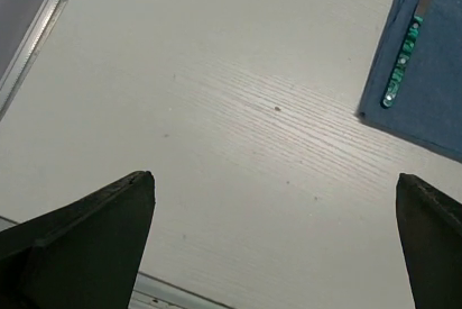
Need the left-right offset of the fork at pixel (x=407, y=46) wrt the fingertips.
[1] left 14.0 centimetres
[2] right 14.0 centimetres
2
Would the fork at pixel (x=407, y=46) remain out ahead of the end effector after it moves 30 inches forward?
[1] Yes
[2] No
2
